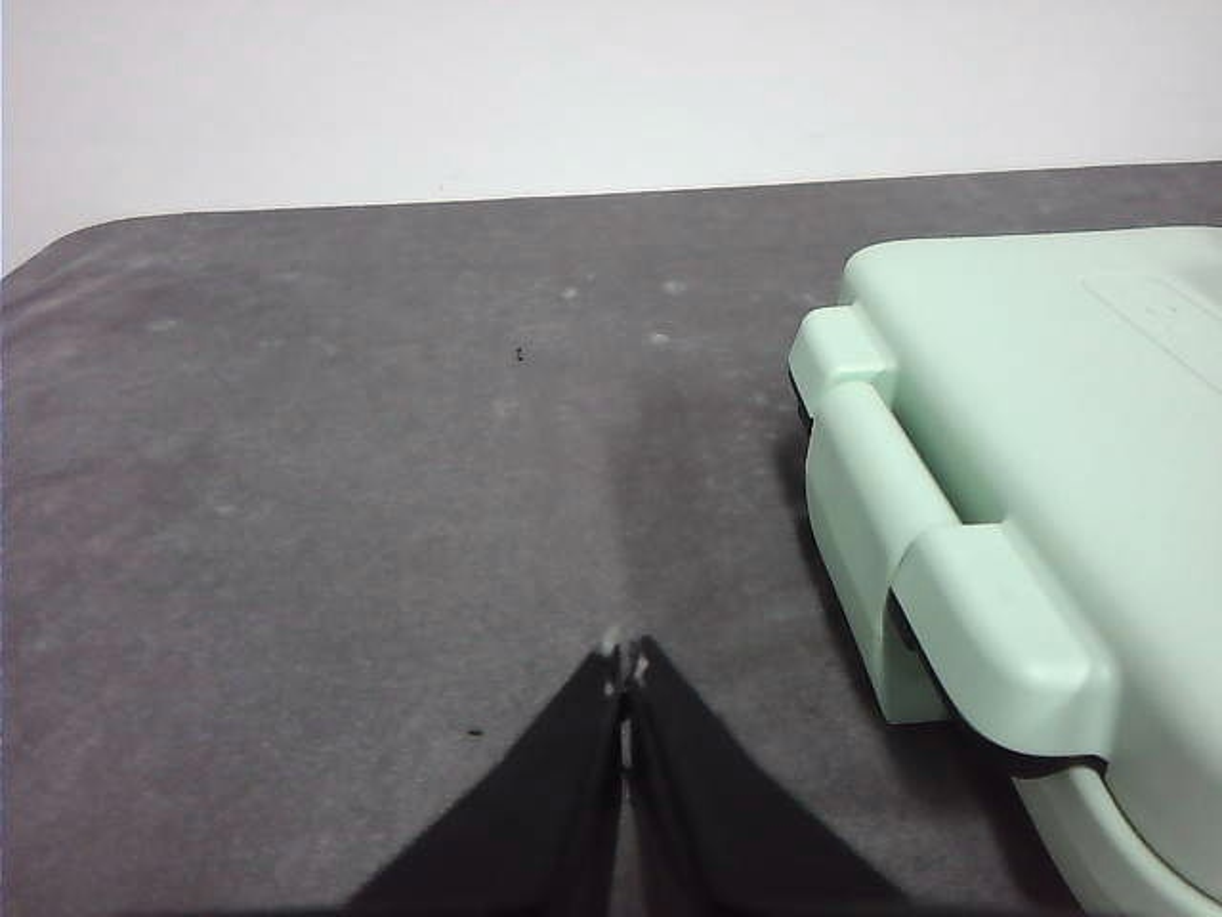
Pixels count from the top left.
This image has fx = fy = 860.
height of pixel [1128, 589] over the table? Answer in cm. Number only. 8.7
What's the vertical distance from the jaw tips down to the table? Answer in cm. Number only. 11.4
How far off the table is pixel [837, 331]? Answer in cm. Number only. 7.9
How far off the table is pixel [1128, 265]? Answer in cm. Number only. 8.9
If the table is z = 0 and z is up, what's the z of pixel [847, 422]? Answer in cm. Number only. 7.1
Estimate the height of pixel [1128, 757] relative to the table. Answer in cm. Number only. 7.0
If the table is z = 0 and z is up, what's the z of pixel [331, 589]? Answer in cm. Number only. 0.0
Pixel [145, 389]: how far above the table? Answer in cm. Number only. 0.0
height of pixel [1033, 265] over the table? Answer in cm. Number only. 8.9
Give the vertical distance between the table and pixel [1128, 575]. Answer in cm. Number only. 8.8
